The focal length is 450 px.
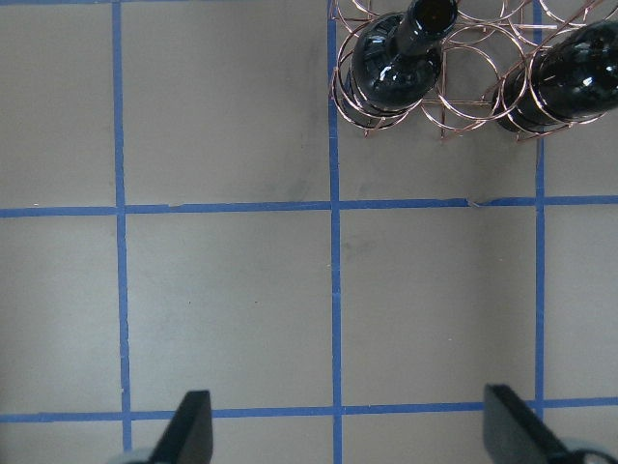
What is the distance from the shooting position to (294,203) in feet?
1.679

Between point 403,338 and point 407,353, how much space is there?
1.8 cm

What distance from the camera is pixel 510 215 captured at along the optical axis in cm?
51.7

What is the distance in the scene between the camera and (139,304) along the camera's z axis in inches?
20.19

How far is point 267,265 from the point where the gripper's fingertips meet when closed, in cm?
36.1

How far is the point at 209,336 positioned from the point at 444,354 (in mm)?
275

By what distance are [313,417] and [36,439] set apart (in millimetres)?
324

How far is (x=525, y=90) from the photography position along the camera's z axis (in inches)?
16.29

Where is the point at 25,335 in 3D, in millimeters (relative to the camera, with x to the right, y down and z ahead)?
(-333, 123, 511)

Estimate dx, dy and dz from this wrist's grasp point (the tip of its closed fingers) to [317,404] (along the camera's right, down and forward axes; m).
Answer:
(-0.008, 0.144, 0.361)

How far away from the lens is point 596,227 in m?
0.520

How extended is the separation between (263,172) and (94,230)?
0.669 ft

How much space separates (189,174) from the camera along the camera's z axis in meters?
0.508

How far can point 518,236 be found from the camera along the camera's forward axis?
51.8 centimetres

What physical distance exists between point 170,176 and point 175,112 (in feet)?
0.237

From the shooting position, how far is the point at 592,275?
20.54 inches

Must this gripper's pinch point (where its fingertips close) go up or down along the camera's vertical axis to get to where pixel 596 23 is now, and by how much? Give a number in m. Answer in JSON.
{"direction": "up", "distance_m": 0.224}

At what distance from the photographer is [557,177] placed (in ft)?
1.694

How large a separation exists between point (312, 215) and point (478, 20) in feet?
0.947

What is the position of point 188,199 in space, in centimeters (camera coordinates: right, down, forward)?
(-14.4, -3.4, 50.9)

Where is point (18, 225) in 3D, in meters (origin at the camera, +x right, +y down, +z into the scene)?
(-0.337, -0.004, 0.507)

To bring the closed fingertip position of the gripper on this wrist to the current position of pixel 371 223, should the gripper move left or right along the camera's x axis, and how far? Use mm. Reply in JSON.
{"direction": "right", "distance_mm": 54}
